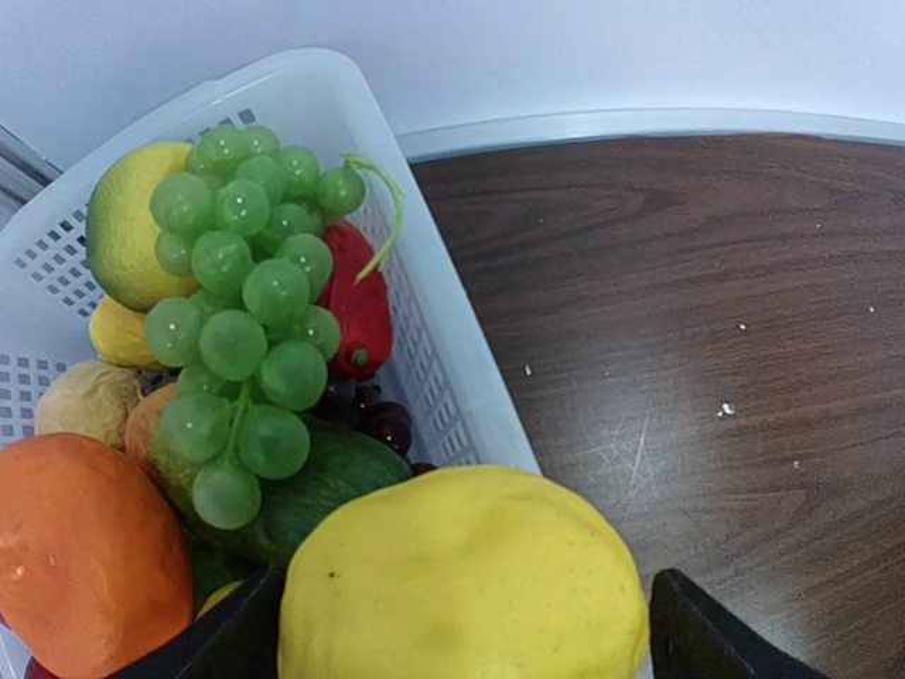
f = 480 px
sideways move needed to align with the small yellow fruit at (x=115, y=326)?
left 17.9 centimetres
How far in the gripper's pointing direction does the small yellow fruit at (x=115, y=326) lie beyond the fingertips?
11.9 centimetres
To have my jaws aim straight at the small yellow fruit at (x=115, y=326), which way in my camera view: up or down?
up
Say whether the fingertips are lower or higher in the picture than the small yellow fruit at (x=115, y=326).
lower
